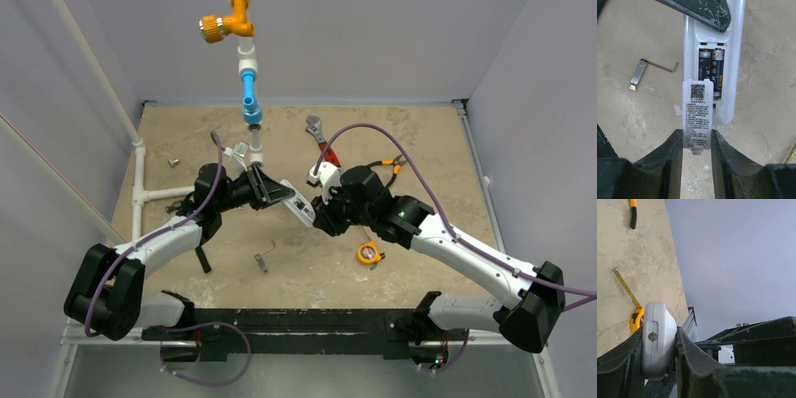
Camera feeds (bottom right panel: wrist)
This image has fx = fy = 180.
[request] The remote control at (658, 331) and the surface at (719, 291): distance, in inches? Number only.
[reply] 27.1
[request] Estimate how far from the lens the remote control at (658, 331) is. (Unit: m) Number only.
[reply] 0.106
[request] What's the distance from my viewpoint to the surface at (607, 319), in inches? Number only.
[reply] 12.4
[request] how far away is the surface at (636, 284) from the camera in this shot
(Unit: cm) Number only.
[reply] 41.7
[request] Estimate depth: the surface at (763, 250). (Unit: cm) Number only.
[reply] 69.1
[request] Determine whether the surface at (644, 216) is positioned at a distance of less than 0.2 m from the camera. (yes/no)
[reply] No
